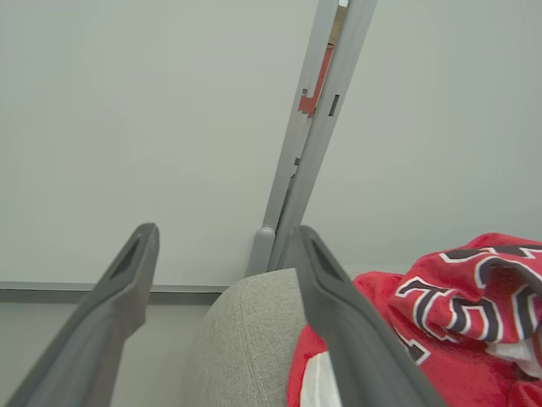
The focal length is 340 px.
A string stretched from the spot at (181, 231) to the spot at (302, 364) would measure 414 mm.
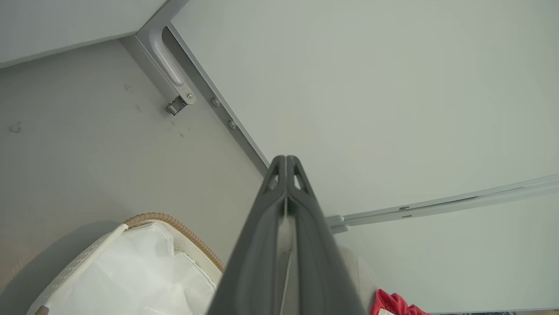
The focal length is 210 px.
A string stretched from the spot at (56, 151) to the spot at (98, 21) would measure 243 mm.
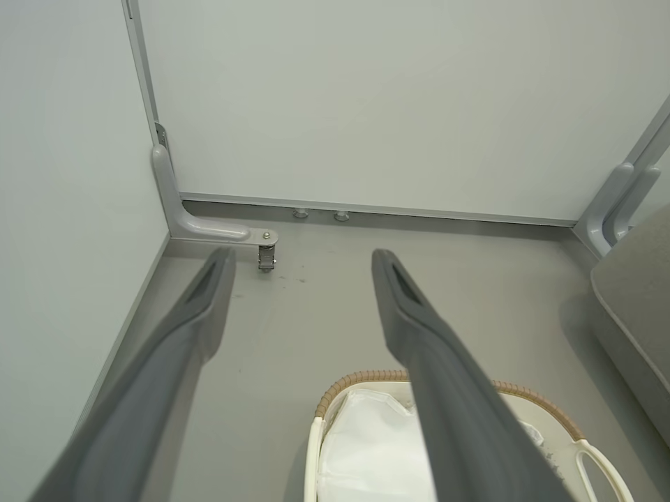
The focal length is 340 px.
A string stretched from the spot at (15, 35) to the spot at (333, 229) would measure 665 mm.
